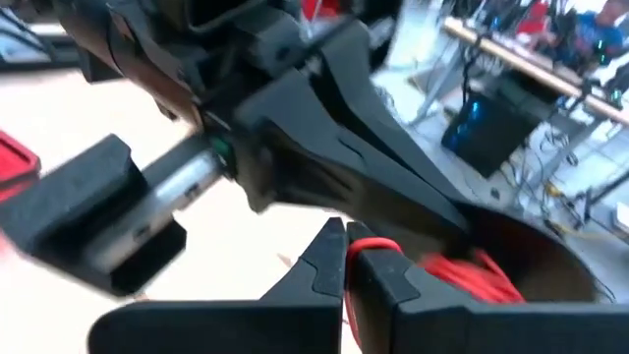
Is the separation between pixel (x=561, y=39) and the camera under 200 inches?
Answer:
yes
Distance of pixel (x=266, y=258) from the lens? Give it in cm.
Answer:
34.0
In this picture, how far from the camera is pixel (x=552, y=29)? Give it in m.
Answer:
2.218
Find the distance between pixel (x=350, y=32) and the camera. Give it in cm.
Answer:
11.9
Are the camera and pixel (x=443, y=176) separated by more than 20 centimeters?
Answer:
no
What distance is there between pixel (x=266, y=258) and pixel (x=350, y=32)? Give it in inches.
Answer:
10.6
